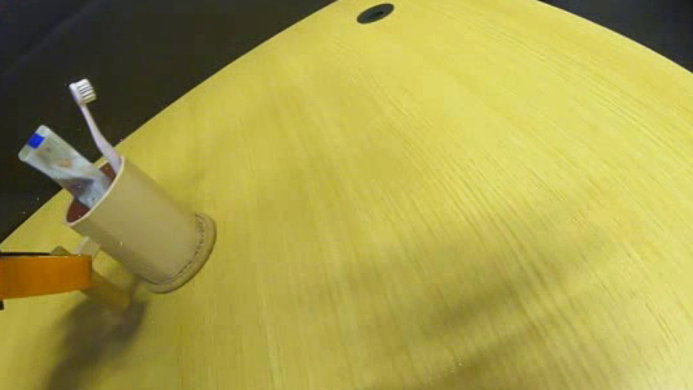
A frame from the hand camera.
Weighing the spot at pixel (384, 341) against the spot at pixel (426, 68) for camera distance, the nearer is the spot at pixel (384, 341).
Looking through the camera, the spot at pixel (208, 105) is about 54 cm away.
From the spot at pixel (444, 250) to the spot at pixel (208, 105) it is 43 cm.
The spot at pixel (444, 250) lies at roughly 23 cm from the camera.
